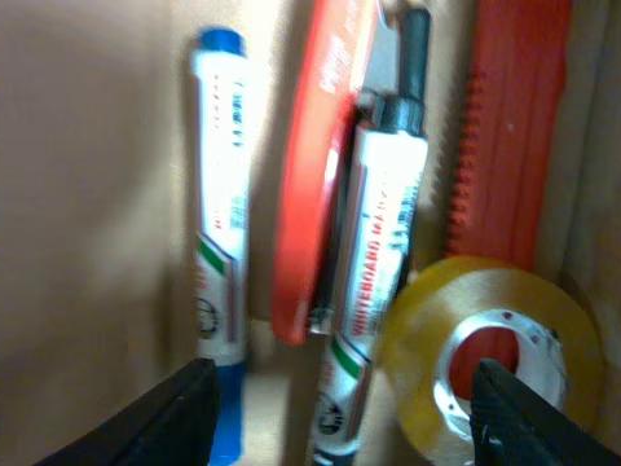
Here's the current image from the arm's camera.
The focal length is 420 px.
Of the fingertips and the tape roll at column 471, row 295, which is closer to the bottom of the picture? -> The fingertips.
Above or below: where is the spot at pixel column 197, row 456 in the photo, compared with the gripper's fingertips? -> Below.
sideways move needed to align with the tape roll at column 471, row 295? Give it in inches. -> 1.3 inches right.
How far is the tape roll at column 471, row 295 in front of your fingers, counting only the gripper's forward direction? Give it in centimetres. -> 1.6 centimetres.
